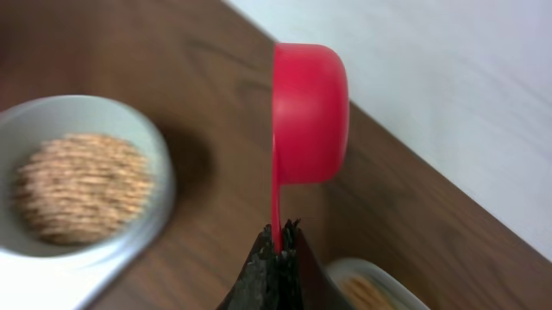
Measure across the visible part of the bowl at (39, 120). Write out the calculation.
True size ~ 13.2 cm
Edge pixels: (86, 96), (86, 263)
Size in the image = 263 - 96 = 167 px
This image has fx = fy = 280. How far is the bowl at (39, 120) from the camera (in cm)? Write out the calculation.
Depth = focal length * true size / size in the image = 280 * 13.2 / 167 = 22.1 cm
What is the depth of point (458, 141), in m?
0.360
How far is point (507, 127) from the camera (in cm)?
31.4
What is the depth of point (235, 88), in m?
0.368
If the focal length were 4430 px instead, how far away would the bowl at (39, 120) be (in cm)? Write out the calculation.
Depth = focal length * true size / size in the image = 4430 * 13.2 / 167 = 350.2 cm
